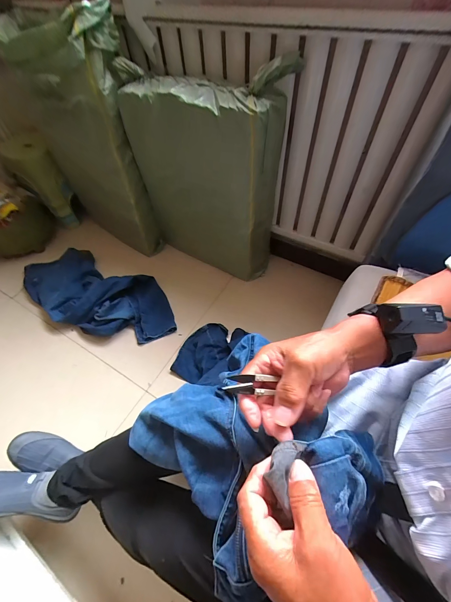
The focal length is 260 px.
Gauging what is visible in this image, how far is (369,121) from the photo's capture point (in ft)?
2.197

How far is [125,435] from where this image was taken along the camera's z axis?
621mm

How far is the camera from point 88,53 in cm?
74.0

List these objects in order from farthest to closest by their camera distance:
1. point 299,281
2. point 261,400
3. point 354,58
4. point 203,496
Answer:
point 299,281 → point 354,58 → point 203,496 → point 261,400

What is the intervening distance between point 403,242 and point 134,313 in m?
0.922

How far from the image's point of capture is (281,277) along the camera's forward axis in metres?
1.228

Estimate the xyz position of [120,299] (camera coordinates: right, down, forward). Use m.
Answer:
(-0.428, -0.008, 1.072)

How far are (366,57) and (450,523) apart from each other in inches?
33.21

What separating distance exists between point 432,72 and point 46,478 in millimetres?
1227

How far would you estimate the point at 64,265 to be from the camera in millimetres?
1195

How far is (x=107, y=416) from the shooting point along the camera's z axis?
921mm

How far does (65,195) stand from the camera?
1360 millimetres

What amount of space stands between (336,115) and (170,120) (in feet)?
1.617

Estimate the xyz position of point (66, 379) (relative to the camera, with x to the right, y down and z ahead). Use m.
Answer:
(-0.613, 0.304, 1.017)

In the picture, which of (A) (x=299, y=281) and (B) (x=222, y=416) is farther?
(A) (x=299, y=281)

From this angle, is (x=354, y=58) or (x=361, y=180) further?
(x=361, y=180)

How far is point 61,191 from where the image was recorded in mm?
1342

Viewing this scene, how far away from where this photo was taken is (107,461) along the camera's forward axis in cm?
58.2

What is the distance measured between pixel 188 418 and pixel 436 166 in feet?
2.082

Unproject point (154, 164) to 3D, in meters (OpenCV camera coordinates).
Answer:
(-0.263, -0.507, 0.982)

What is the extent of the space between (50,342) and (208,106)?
1.067m

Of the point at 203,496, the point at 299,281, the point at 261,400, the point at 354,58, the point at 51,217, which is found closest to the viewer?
the point at 261,400
